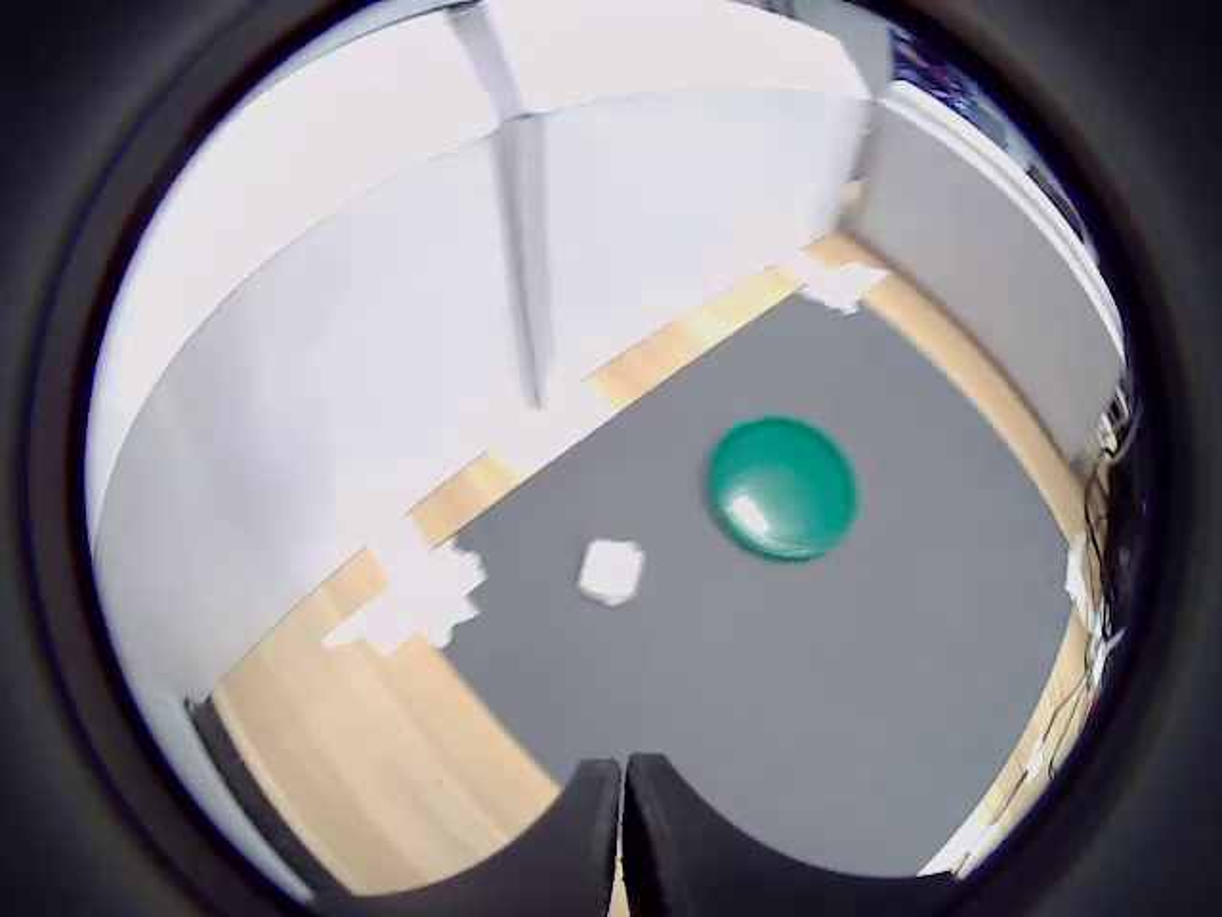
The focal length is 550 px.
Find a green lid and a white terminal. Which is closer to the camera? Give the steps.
Green lid: pixel (783, 490), depth ≈ 28.1 cm
White terminal: pixel (611, 570), depth ≈ 25.1 cm
Depths: 25.1 < 28.1
Closer to the camera: white terminal
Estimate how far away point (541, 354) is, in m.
0.270
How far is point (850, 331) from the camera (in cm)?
35.1
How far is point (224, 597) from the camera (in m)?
0.184
